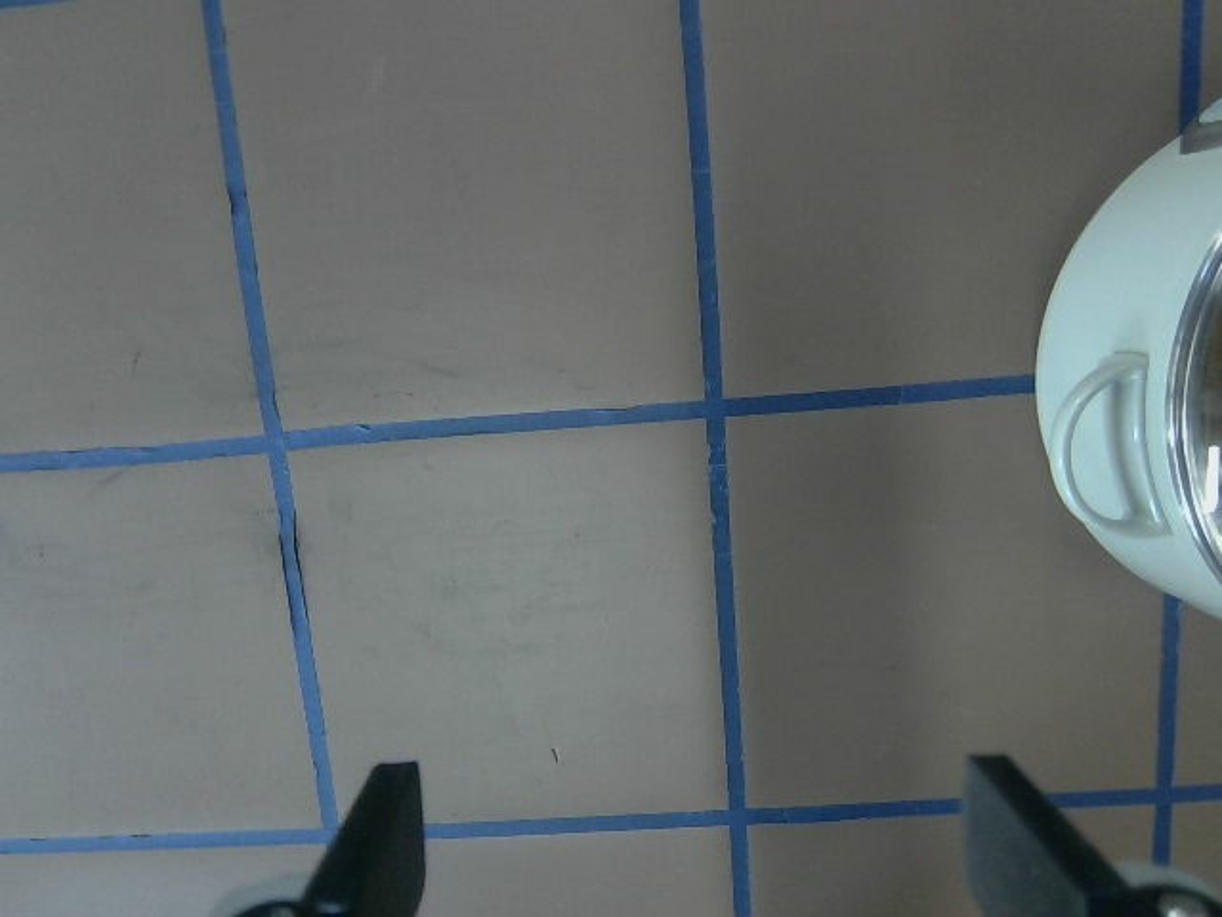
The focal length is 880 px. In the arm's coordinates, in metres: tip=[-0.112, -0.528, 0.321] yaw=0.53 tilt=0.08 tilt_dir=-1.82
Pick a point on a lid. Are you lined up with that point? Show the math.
Lid: at (1194, 396)
Where the gripper would land: (673, 470)
Error right in the image ≈ 0.191 m
Error up in the image ≈ 0.051 m
Image right, in the arm's axes = (cos(yaw), sin(yaw)) = (cos(0.53), sin(0.53)) = (0.863, 0.506)
Image up, in the arm's axes = (-sin(yaw), cos(yaw)) = (-0.506, 0.863)
Move = error right × image right + error up × image up = 0.191 × (0.863, 0.506) + 0.051 × (-0.506, 0.863) = (0.139, 0.141) m
Target = tip + move = (-0.112, -0.528) + (0.139, 0.141) = (0.027, -0.387) m
Distance to move = √(0.139² + 0.141²) = 0.198 m
Lined up (within 0.02 m)? 0.198 ≥ 0.02, so no
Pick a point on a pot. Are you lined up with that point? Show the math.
Pot: at (1131, 339)
Where the gripper would land: (673, 470)
Error right in the image ≈ 0.180 m
Error up in the image ≈ 0.071 m
Image right, in the arm's axes = (cos(yaw), sin(yaw)) = (cos(0.53), sin(0.53)) = (0.863, 0.506)
Image up, in the arm's axes = (-sin(yaw), cos(yaw)) = (-0.506, 0.863)
Move = error right × image right + error up × image up = 0.180 × (0.863, 0.506) + 0.071 × (-0.506, 0.863) = (0.119, 0.152) m
Target = tip + move = (-0.112, -0.528) + (0.119, 0.152) = (0.007, -0.376) m
Distance to move = √(0.119² + 0.152²) = 0.193 m
Lined up (within 0.02 m)? 0.193 ≥ 0.02, so no
